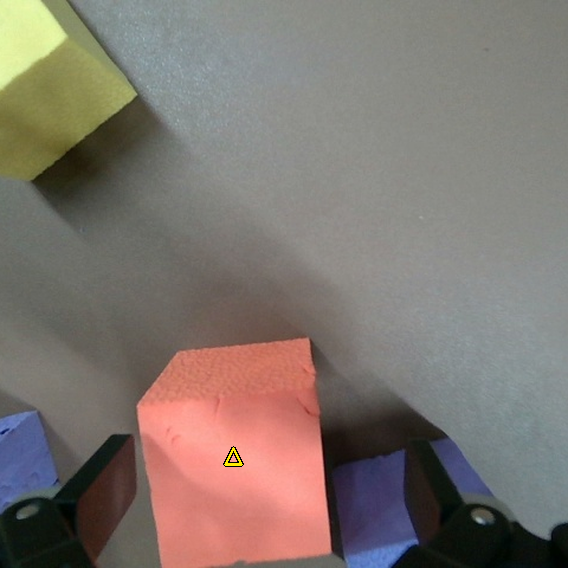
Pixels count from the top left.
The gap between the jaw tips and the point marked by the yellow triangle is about 0.8 in.
